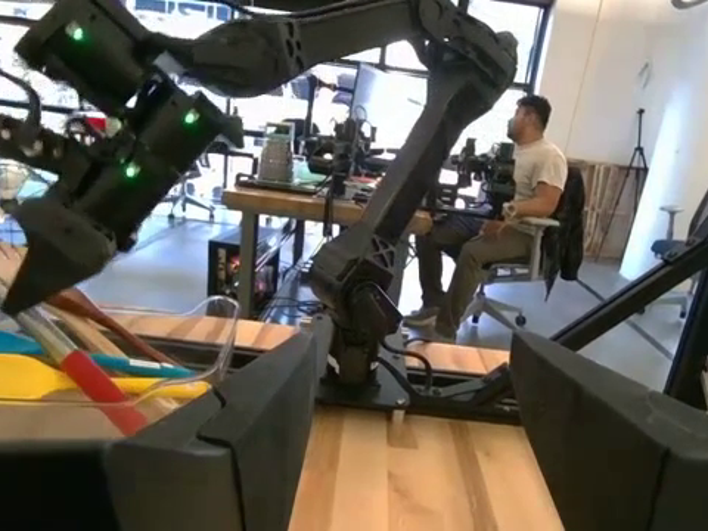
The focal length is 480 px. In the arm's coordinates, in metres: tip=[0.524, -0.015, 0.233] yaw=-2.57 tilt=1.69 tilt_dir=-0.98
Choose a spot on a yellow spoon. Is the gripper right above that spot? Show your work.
Yellow spoon: at (6, 376)
Going straight down, the gripper lands: below the image
Gap right in the image ~ -0.261 m
Gap up in the image ~ 0.207 m
Image right, in the arm's axes = (cos(yaw), sin(yaw)) = (cos(-2.57), sin(-2.57)) = (-0.841, -0.541)
Image up, in the arm's axes = (-sin(yaw), cos(yaw)) = (0.541, -0.841)
Move = gap right * image right + gap up * image up = -0.261 * (-0.841, -0.541) + 0.207 * (0.541, -0.841) = (0.331, -0.033) m
Target = tip + move = (0.524, -0.015) + (0.331, -0.033) = (0.855, -0.048) m
Distance to move = sqrt(0.331**2 + (-0.033)**2) = 0.333 m
Lined up (within 0.02 m)? 0.333 >= 0.02, so no
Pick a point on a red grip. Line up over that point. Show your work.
Red grip: at (78, 366)
Going straight down, the gripper lands: below the image
Gap right in the image ~ -0.220 m
Gap up in the image ~ 0.226 m
Image right, in the arm's axes = (cos(yaw), sin(yaw)) = (cos(-2.57), sin(-2.57)) = (-0.841, -0.541)
Image up, in the arm's axes = (-sin(yaw), cos(yaw)) = (0.541, -0.841)
Move = gap right * image right + gap up * image up = -0.220 * (-0.841, -0.541) + 0.226 * (0.541, -0.841) = (0.307, -0.071) m
Target = tip + move = (0.524, -0.015) + (0.307, -0.071) = (0.831, -0.086) m
Distance to move = sqrt(0.307**2 + (-0.071)**2) = 0.315 m
Lined up before moving (within 0.02 m)? 0.315 >= 0.02, so no
